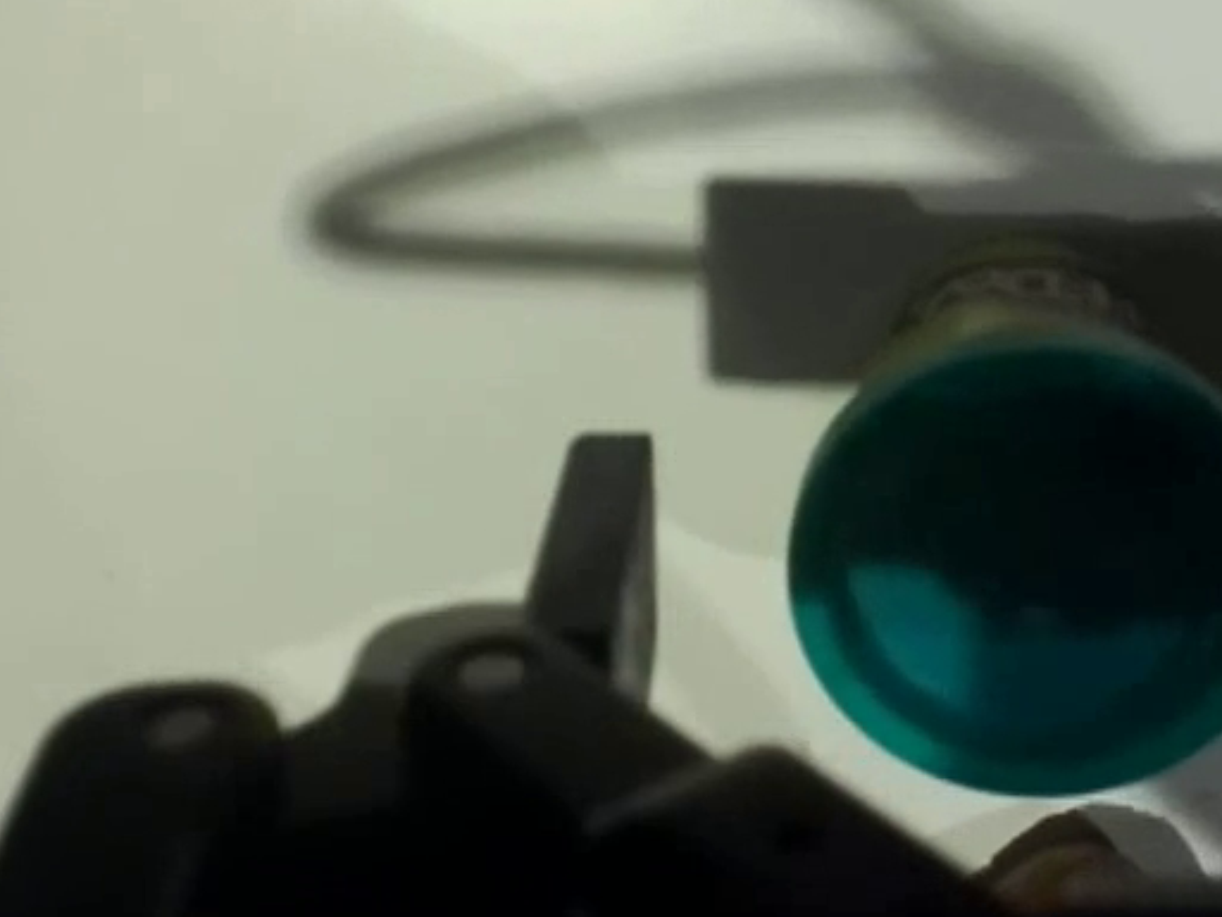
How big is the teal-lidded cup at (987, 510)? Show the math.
Actual span ≈ 5.2 cm
Endpoints: (860, 387), (1218, 733)
Span in pixels = √((1218 − 860)² + (733 − 387)²) = 498 px
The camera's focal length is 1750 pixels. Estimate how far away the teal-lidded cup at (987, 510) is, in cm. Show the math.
Depth = focal length × actual span / span in pixels = 1750 × 5.2 / 498 = 18.3 cm
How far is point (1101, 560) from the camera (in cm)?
17.9
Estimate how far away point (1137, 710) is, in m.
0.18
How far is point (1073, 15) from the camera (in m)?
0.21
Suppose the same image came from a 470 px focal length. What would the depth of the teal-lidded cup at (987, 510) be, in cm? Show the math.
Depth = focal length × actual span / span in pixels = 470 × 5.2 / 498 = 4.9 cm
